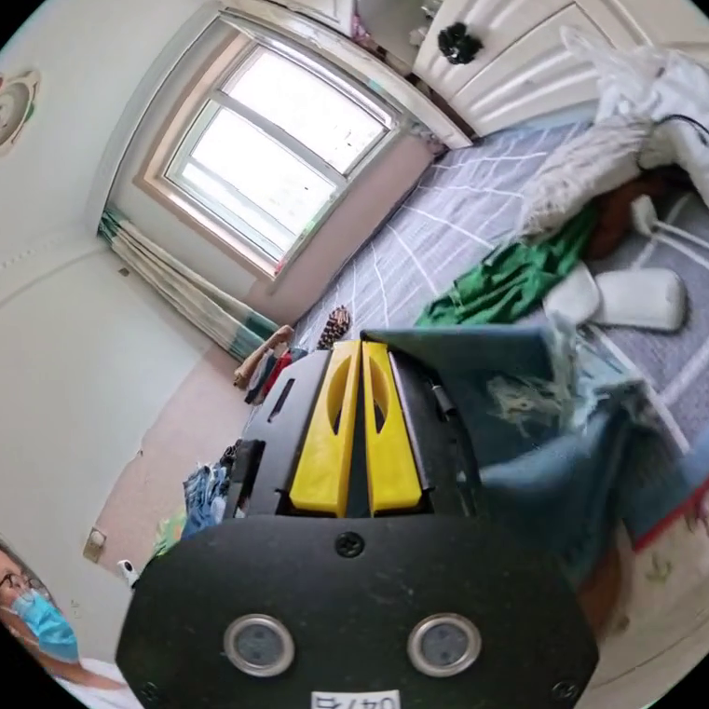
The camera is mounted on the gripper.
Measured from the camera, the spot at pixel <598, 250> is 46 cm away.
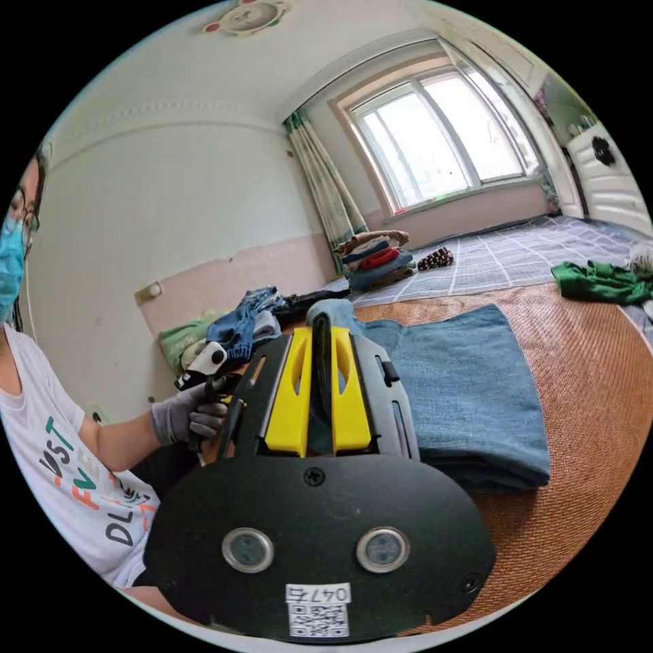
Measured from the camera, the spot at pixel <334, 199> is 282 cm away.
